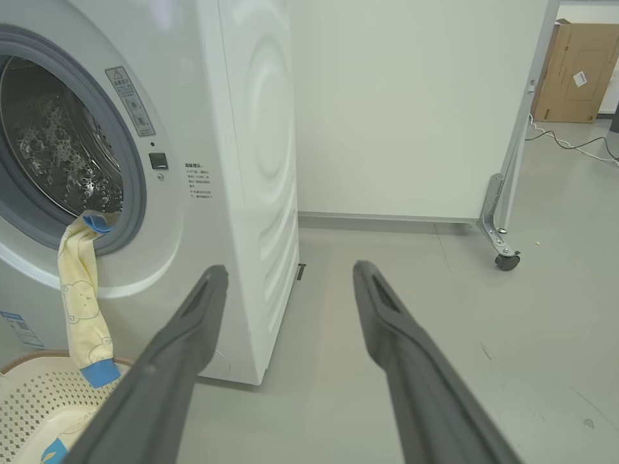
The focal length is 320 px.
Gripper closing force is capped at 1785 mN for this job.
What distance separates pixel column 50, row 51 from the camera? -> 34.3 cm
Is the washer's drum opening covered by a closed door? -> No, it's open.
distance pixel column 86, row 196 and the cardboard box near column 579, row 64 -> 303.8 cm
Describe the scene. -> A white front-loading washing machine stands on the left, with a piece of clothing hanging out of its opening above a perforated basket. A white panel on a wheeled metal stand is behind it on a pale grey floor. Two dark gripper fingers reach in from the bottom, and a brown box sits in the far background.
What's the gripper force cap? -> 1785 mN
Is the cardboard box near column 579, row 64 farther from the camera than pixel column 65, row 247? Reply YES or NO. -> YES
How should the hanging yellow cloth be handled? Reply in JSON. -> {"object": "yellow cloth", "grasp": "pinch the hanging fabric between both fingers", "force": "gentle but firm", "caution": "pull slowly so it does not snag on the door rim"}
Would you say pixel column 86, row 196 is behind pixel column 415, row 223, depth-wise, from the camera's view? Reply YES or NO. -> NO
